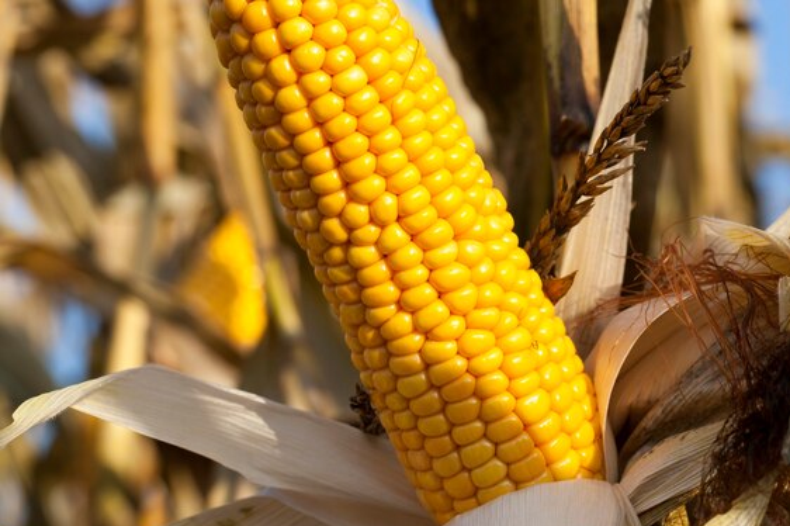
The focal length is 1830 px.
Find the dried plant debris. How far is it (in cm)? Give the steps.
Position in the image: (599, 170)
Endpoints: (534, 269), (689, 49)
Span in the image = √((689 − 534)² + (269 − 49)²) = 269 px
True span ≈ 6.0 cm
Distance from the camera = focal length × true span ÷ span in the image = 1830 × 6.0 ÷ 269 = 40.8 cm
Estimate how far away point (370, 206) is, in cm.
39.6
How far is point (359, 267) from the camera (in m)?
0.398
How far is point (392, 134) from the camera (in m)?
0.393
